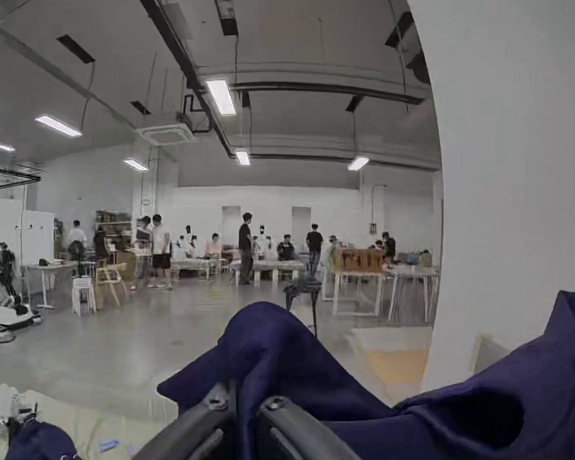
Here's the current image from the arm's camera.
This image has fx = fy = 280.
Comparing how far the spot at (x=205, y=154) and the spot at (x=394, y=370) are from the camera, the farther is the spot at (x=205, y=154).
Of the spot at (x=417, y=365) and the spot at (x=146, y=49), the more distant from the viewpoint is the spot at (x=146, y=49).
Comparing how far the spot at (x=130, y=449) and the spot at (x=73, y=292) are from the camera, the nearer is the spot at (x=130, y=449).
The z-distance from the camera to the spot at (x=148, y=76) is 5.42 m.
